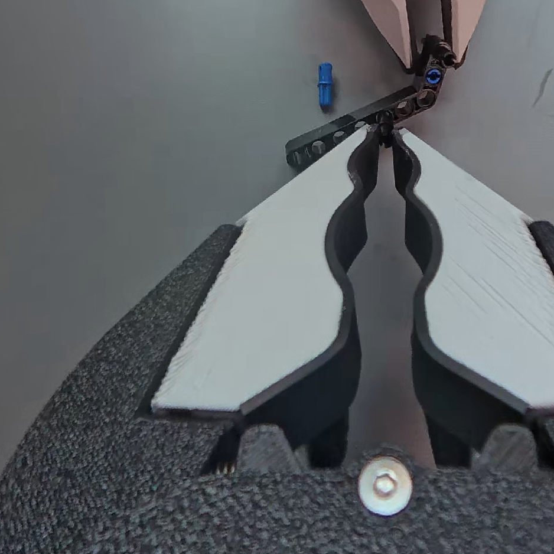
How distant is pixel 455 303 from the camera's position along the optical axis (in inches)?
2.99

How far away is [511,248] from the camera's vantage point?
0.271 ft

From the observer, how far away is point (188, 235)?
17.4 cm

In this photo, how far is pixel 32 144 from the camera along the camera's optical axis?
18.7 cm

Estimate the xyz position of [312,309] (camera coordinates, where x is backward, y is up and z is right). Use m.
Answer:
(-0.080, -0.004, 0.007)

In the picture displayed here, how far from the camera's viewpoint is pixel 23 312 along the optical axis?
184mm

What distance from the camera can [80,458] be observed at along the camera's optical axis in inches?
2.78

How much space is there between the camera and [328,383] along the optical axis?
0.075 meters

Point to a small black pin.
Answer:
(383,121)

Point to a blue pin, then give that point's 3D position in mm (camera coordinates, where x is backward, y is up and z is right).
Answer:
[433,75], at (-141, 67, 52)

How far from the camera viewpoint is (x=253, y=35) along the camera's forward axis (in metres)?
0.172

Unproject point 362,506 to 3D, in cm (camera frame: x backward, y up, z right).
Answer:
(-5.6, -2.3, 1.0)

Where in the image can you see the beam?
(345, 121)
